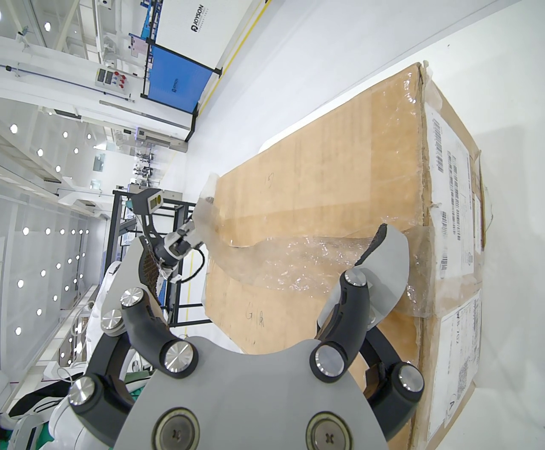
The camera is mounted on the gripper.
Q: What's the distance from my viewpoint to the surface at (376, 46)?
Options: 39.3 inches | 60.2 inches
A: 39.3 inches
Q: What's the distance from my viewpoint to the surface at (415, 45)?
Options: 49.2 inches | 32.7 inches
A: 32.7 inches
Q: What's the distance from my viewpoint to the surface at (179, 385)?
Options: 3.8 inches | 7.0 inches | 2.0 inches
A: 2.0 inches
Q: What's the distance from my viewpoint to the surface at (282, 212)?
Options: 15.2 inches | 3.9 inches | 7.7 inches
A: 7.7 inches
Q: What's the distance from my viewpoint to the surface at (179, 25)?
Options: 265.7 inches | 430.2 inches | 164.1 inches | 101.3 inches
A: 101.3 inches
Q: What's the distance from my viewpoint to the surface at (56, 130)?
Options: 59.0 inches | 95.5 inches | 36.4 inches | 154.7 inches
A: 154.7 inches
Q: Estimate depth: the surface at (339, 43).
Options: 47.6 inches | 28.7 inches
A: 47.6 inches
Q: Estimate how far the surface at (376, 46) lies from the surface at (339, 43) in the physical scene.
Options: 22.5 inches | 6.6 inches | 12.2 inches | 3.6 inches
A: 12.2 inches
